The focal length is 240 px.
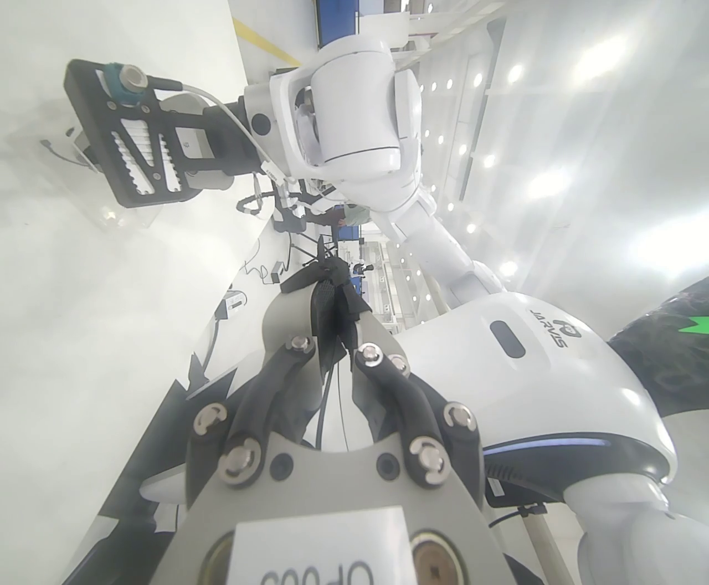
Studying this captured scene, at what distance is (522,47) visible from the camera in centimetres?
423.5

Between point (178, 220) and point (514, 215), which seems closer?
point (178, 220)

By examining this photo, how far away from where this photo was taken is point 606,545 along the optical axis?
0.270m

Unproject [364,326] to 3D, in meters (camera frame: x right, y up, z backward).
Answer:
(0.010, -0.015, -0.106)

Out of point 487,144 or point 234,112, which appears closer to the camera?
point 234,112

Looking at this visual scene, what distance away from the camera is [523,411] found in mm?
308

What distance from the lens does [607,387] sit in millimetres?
307

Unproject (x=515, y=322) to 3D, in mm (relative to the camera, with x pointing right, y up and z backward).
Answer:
(266, -49, -377)

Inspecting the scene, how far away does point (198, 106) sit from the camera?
20.8cm

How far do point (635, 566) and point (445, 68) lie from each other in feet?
25.838

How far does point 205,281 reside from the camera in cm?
41.8

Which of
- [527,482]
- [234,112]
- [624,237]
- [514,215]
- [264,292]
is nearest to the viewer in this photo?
[234,112]

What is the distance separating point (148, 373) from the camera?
0.299m

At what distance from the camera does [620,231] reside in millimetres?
3372

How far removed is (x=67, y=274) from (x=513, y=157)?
20.020ft

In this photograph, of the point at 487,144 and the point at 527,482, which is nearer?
the point at 527,482

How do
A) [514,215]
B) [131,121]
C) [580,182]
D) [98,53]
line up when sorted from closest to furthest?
[131,121] < [98,53] < [580,182] < [514,215]

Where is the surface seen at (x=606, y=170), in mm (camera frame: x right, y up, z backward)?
(3741, 1687, -3487)

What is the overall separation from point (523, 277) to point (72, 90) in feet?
19.144

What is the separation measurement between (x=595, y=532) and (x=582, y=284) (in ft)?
16.172

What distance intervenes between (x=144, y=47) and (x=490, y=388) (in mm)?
631

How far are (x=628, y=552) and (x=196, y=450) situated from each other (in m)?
0.433

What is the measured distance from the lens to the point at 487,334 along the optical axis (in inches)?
15.22
